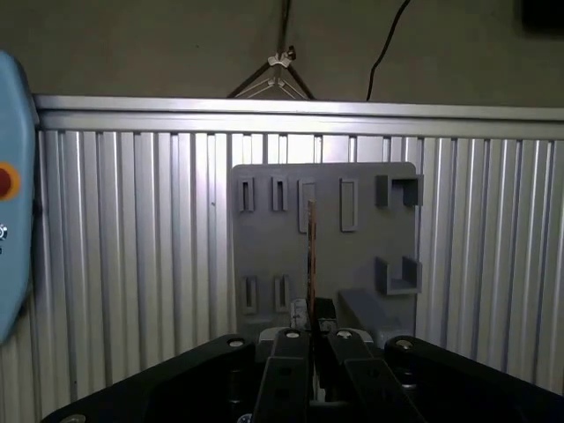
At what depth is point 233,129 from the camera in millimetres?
381

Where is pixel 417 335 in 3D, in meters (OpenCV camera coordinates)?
(0.162, 0.144, 0.415)

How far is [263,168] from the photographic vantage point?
0.378 m

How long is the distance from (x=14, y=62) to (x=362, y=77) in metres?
1.015

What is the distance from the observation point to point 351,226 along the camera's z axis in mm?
384

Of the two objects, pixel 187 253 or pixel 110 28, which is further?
pixel 110 28

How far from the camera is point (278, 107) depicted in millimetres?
381

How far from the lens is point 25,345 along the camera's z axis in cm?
38.9

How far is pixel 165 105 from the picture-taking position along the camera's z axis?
37.3 centimetres

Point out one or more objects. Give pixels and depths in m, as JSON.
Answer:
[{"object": "flat grey plastic tray", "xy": [362, 256], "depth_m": 0.395}]

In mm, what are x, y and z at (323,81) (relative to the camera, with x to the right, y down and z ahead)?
(135, -437, 1136)

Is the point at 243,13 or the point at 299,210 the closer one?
the point at 299,210

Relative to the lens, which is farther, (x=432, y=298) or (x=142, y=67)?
(x=142, y=67)

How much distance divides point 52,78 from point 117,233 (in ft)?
3.197

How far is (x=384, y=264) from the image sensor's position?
14.63 inches

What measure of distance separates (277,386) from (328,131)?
0.336 meters

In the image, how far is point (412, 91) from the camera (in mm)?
1159

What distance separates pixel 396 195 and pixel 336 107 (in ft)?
0.390
